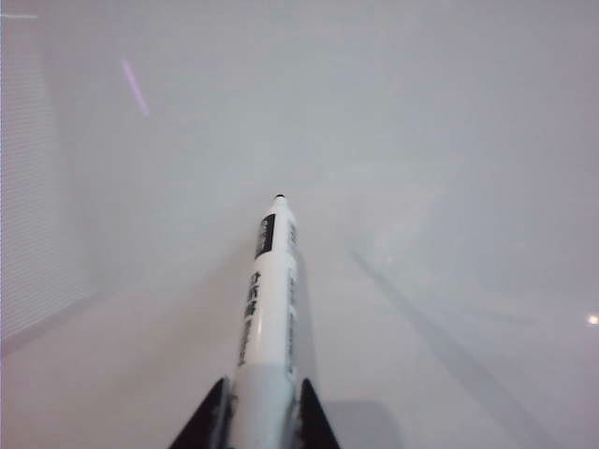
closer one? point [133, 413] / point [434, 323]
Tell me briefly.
Point [434, 323], by the look of it.

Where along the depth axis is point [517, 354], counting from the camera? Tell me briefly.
198 mm, roughly.

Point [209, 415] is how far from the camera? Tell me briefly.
Roughly 83 mm.

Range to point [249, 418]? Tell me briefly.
84 mm.

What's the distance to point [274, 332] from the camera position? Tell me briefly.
Roughly 111 mm.

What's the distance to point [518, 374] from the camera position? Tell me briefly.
Maybe 198 mm.

